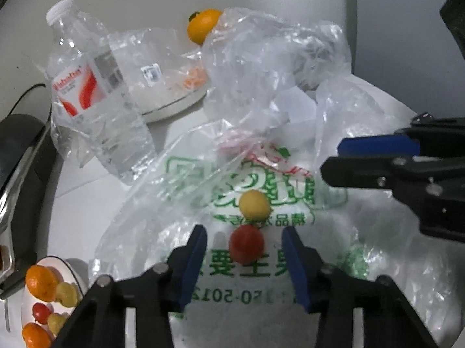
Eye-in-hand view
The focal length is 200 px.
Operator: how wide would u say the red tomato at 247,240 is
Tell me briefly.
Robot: Close to 24 mm.
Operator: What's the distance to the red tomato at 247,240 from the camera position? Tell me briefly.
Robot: 132 mm from the camera.
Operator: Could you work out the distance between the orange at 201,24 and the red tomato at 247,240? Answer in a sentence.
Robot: I'd say 420 mm.
